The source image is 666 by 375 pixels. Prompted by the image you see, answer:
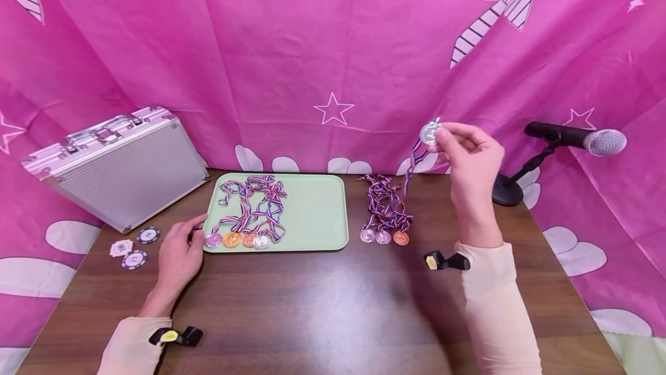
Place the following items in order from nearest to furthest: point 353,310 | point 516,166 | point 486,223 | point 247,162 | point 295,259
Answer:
point 486,223 → point 353,310 → point 295,259 → point 247,162 → point 516,166

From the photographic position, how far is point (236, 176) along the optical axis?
24.41 inches

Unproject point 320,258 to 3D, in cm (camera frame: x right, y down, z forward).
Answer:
(-4.9, 16.6, 53.6)

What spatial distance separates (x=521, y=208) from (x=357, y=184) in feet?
1.48

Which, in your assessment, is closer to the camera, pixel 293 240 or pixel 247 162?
pixel 293 240

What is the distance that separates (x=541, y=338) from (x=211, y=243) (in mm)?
674

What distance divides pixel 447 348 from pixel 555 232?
15.89 inches

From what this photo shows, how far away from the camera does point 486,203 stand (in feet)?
1.10

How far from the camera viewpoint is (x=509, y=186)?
27.54 inches

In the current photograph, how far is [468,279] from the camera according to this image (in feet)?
1.15

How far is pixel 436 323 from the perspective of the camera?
0.49 metres

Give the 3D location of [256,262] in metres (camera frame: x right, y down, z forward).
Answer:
(-0.176, 0.166, 0.512)

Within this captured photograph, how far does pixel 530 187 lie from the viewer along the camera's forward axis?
0.68 m

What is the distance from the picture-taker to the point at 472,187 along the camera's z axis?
332 millimetres

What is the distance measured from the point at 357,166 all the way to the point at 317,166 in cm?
10.5

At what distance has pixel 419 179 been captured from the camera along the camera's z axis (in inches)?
28.99

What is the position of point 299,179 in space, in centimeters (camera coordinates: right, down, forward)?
(-11.1, -2.4, 64.2)

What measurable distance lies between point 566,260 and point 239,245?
0.73 m

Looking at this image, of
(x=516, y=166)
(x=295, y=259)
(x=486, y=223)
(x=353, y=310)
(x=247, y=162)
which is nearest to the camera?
(x=486, y=223)

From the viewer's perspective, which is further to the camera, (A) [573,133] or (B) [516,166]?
(B) [516,166]

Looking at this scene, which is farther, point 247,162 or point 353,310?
point 247,162

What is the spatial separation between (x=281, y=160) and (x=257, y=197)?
0.12 metres

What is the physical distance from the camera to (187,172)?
1.765 ft
